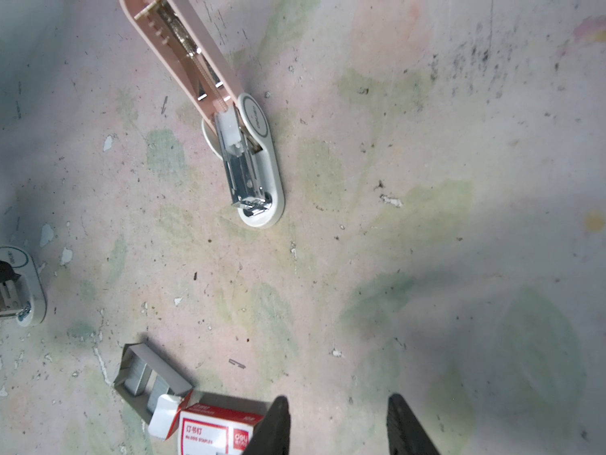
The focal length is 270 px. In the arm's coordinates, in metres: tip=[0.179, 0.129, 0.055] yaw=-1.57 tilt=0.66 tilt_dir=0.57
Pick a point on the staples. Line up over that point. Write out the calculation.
Staples: pixel (142, 382)
Where the gripper would land: (366, 368)
Error right in the picture ~ -0.152 m
Error up in the picture ~ -0.022 m
Picture right, in the arm's axes = (cos(yaw), sin(yaw)) = (cos(-1.57), sin(-1.57)) = (0.001, -1.000)
Picture up, in the arm's axes = (-sin(yaw), cos(yaw)) = (1.000, 0.001)
Move = error right * picture right + error up * picture up = -0.152 * (0.001, -1.000) + (-0.022) * (1.000, 0.001) = (-0.022, 0.152) m
New position = tip + move = (0.179, 0.129) + (-0.022, 0.152) = (0.157, 0.281) m
Length of the move = sqrt((-0.022)**2 + 0.152**2) = 0.154 m
Already lined up (within 0.02 m)? 0.154 >= 0.02, so no
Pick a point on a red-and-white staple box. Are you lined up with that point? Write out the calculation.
Red-and-white staple box: pixel (213, 436)
Where the gripper would land: (366, 368)
Error right in the picture ~ -0.083 m
Error up in the picture ~ -0.038 m
Picture right, in the arm's axes = (cos(yaw), sin(yaw)) = (cos(-1.57), sin(-1.57)) = (0.001, -1.000)
Picture up, in the arm's axes = (-sin(yaw), cos(yaw)) = (1.000, 0.001)
Move = error right * picture right + error up * picture up = -0.083 * (0.001, -1.000) + (-0.038) * (1.000, 0.001) = (-0.038, 0.083) m
New position = tip + move = (0.179, 0.129) + (-0.038, 0.083) = (0.141, 0.212) m
Length of the move = sqrt((-0.038)**2 + 0.083**2) = 0.091 m
Lined up (within 0.02 m)? 0.091 >= 0.02, so no
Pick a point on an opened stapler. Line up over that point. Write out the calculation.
Opened stapler: pixel (242, 138)
Where the gripper would land: (366, 368)
Error right in the picture ~ -0.059 m
Error up in the picture ~ 0.111 m
Picture right, in the arm's axes = (cos(yaw), sin(yaw)) = (cos(-1.57), sin(-1.57)) = (0.001, -1.000)
Picture up, in the arm's axes = (-sin(yaw), cos(yaw)) = (1.000, 0.001)
Move = error right * picture right + error up * picture up = -0.059 * (0.001, -1.000) + 0.111 * (1.000, 0.001) = (0.111, 0.059) m
New position = tip + move = (0.179, 0.129) + (0.111, 0.059) = (0.290, 0.188) m
Length of the move = sqrt(0.111**2 + 0.059**2) = 0.126 m
Already lined up (within 0.02 m)? 0.126 >= 0.02, so no
